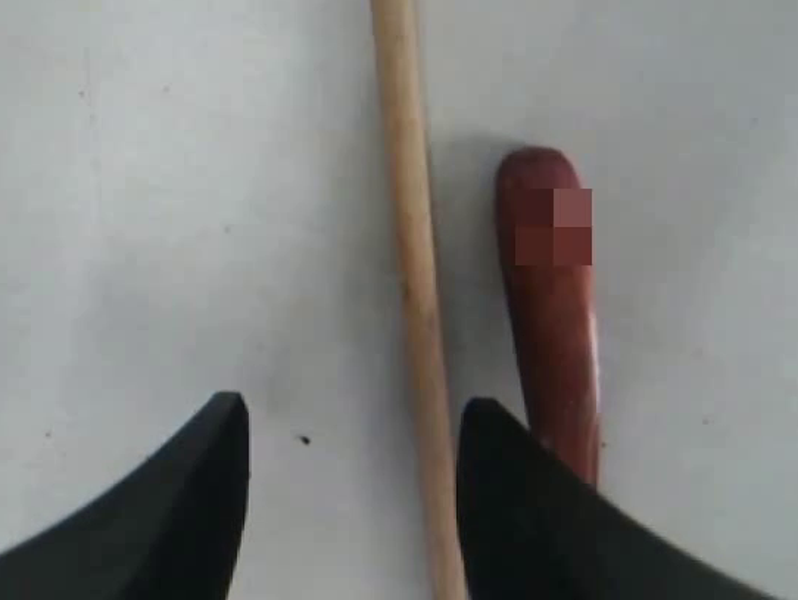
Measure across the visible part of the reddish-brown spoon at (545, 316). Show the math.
Actual span ≈ 1.6 cm
Edge pixels: (510, 318), (595, 314)
Span in the image = √((595 − 510)² + (318 − 314)²) = 85 px
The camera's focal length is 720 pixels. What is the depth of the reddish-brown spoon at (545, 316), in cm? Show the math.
Distance = focal length × actual span / span in the image = 720 × 1.6 / 85 = 13.6 cm
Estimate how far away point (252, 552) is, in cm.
15.0
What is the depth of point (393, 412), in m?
0.142
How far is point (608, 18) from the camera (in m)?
0.125
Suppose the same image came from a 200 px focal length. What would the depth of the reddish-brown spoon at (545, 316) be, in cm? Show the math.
Distance = focal length × actual span / span in the image = 200 × 1.6 / 85 = 3.8 cm
